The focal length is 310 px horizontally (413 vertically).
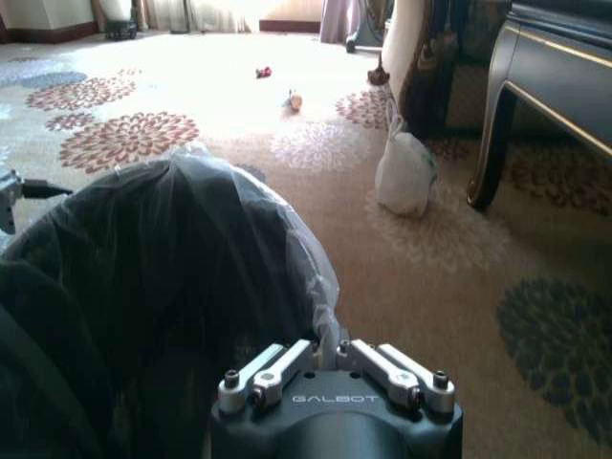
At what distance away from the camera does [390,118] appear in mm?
1589

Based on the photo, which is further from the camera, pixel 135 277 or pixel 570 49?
pixel 570 49

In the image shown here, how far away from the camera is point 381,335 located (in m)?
0.668

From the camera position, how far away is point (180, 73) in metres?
2.222

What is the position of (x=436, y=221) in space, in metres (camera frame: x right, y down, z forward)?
(0.395, -0.039, 0.968)

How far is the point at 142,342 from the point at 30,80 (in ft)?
8.502

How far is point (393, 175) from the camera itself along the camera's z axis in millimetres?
968

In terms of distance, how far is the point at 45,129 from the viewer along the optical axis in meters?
1.461

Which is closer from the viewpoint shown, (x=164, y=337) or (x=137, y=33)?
(x=164, y=337)

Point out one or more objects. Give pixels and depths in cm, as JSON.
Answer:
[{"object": "dark wooden cabinet leg", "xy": [488, 162], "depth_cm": 93.6}]

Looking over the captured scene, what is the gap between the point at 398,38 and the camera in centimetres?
140.2

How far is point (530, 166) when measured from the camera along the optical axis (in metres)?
1.243

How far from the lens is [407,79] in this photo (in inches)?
53.28

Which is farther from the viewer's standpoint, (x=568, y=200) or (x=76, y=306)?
(x=568, y=200)

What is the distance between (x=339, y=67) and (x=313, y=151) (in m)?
1.288

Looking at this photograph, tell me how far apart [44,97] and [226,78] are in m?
1.036

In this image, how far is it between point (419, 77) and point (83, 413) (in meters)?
1.410

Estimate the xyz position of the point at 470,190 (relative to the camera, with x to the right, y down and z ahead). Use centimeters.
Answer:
(53.4, -11.8, 102.7)
